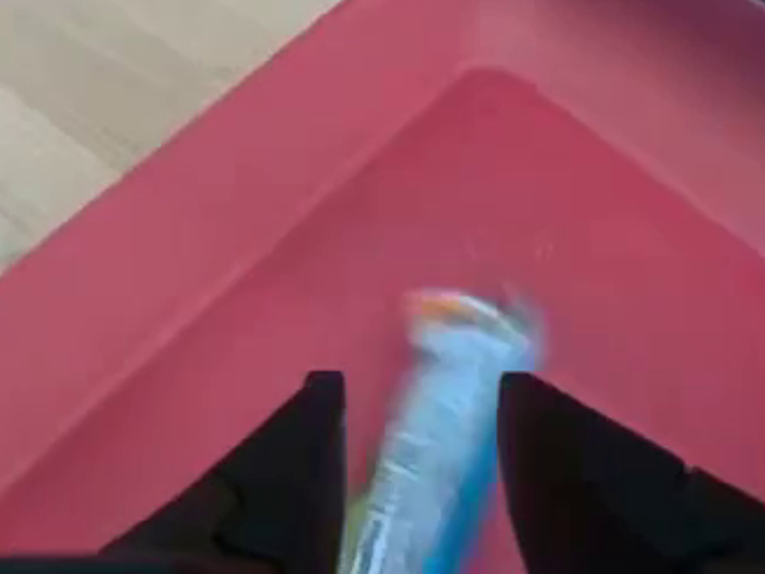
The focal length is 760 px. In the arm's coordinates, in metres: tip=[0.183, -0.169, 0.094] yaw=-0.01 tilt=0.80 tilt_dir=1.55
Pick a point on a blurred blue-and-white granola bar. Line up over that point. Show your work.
Blurred blue-and-white granola bar: pixel (430, 430)
Where the gripper would land: (392, 485)
Gap right in the image ≈ 0.009 m
Gap up in the image ≈ 0.013 m
Image right, in the arm's axes = (cos(yaw), sin(yaw)) = (cos(-0.01), sin(-0.01)) = (1.000, -0.010)
Image up, in the arm's axes = (-sin(yaw), cos(yaw)) = (0.010, 1.000)
Move = gap right * image right + gap up * image up = 0.009 * (1.000, -0.010) + 0.013 * (0.010, 1.000) = (0.009, 0.013) m
Goal = tip + move = (0.183, -0.169) + (0.009, 0.013) = (0.192, -0.156) m
Length of the move = sqrt(0.009^2 + 0.013^2) = 0.016 m
Lined up to begin with (within 0.02 m)? 0.016 < 0.02, so yes
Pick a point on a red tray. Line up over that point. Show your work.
Red tray: pixel (698, 292)
Where the gripper would land: (392, 485)
Gap right in the image ≈ 0.097 m
Gap up in the image ≈ 0.064 m
Image right, in the arm's axes = (cos(yaw), sin(yaw)) = (cos(-0.01), sin(-0.01)) = (1.000, -0.010)
Image up, in the arm's axes = (-sin(yaw), cos(yaw)) = (0.010, 1.000)
Move = gap right * image right + gap up * image up = 0.097 * (1.000, -0.010) + 0.064 * (0.010, 1.000) = (0.098, 0.063) m
Goal = tip + move = (0.183, -0.169) + (0.098, 0.063) = (0.281, -0.106) m
Length of the move = sqrt(0.098^2 + 0.063^2) = 0.117 m
Lined up to begin with (within 0.02 m)? 0.117 >= 0.02, so no
